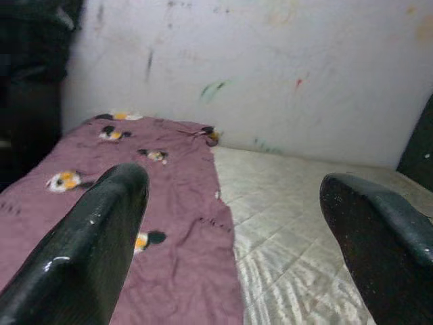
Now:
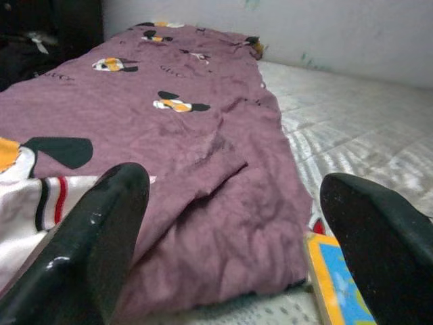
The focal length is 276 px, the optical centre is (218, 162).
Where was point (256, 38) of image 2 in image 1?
[211, 128]
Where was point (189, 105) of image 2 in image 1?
[145, 237]
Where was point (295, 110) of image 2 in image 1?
[247, 220]
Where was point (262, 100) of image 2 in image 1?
[217, 218]
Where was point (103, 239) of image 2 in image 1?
on the gripper
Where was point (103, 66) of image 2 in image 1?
[58, 183]
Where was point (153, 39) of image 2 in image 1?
[111, 136]
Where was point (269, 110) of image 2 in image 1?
[223, 231]
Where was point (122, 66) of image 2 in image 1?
[78, 180]
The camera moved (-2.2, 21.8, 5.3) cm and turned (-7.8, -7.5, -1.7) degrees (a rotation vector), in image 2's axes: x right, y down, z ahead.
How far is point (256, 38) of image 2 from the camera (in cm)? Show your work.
Same point in image 1: (211, 128)
Lens distortion: small
Without the rotation = (211, 128) rotated by (7.8, 7.5, 1.7) degrees = (249, 89)
Parallax in y = 89 - 38 = 51 px
Pixels from centre = 89 - 162 = -73 px
Depth = (focal length * move down - pixels from centre * move ahead) / parallax = (276 * 21.8 - (-73) * 5.3) / 51 = (6016.8 - (-386.9)) / 51 = 6403.7 / 51 = 125.6 cm
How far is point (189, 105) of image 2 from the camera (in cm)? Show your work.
Same point in image 1: (145, 237)
Lens distortion: small
Without the rotation = (145, 237) rotated by (7.8, 7.5, 1.7) degrees = (182, 195)
Parallax in y = 195 - 105 = 90 px
Pixels from centre = 195 - 162 = 33 px
Depth = (focal length * move down - pixels from centre * move ahead) / parallax = (276 * 21.8 - 33 * 5.3) / 90 = (6016.8 - 174.9) / 90 = 5841.9 / 90 = 64.9 cm
